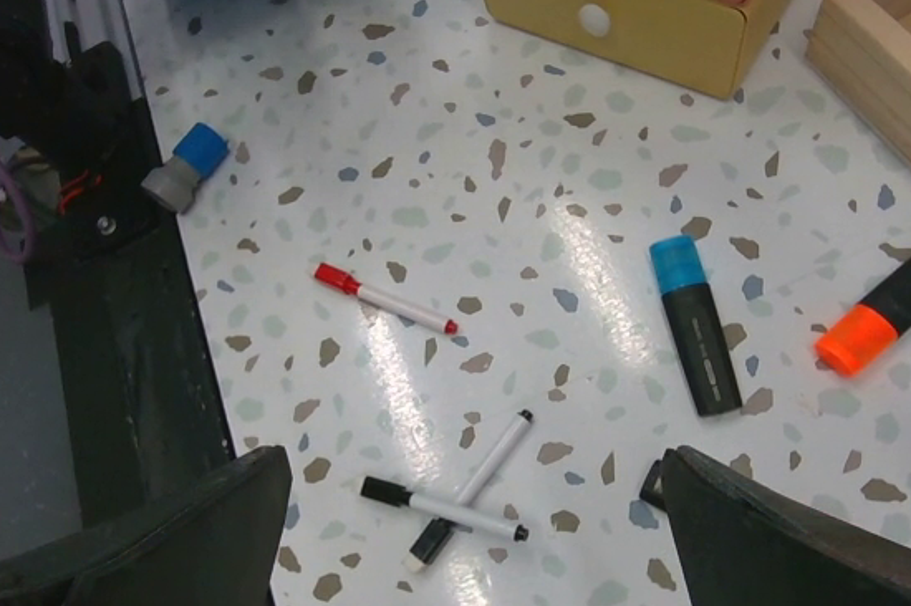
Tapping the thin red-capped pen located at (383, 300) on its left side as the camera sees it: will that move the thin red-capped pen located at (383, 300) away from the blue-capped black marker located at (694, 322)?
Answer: no
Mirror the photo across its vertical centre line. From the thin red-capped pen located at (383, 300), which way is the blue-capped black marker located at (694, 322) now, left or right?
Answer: left
